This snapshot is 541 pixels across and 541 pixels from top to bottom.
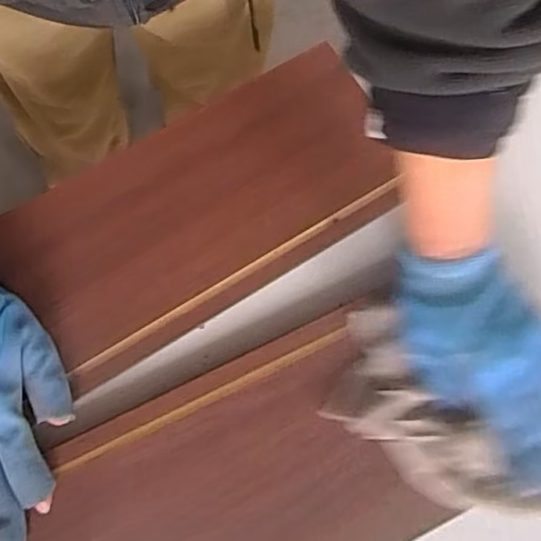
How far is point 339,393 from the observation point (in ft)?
1.55

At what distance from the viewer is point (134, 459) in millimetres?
460

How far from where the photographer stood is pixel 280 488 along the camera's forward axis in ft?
1.54

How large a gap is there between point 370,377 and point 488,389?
3.06 inches

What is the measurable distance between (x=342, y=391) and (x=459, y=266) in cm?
12.5

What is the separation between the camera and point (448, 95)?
349mm

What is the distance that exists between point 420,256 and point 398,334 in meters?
0.06

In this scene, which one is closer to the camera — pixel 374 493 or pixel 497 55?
pixel 497 55

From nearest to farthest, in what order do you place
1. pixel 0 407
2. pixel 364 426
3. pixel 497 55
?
pixel 497 55
pixel 0 407
pixel 364 426

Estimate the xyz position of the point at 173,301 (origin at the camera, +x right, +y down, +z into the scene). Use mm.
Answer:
(-79, 20, 478)

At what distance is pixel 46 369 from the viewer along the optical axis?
44.6 cm

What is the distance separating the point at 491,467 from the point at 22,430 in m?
0.32

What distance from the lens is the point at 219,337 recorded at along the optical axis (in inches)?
19.47

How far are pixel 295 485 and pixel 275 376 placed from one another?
72 mm

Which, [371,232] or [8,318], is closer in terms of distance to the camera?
[8,318]

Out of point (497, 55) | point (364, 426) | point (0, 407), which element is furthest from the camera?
point (364, 426)

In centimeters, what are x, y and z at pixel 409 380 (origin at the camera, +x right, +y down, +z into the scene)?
(9.5, 7.1, 46.2)

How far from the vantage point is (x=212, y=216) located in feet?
1.60

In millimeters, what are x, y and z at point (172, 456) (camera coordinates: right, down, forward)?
(-74, 128, 464)

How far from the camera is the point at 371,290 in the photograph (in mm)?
499

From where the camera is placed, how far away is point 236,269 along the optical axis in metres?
0.49

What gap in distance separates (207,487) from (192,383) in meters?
0.07

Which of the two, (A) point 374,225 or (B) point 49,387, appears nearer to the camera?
(B) point 49,387
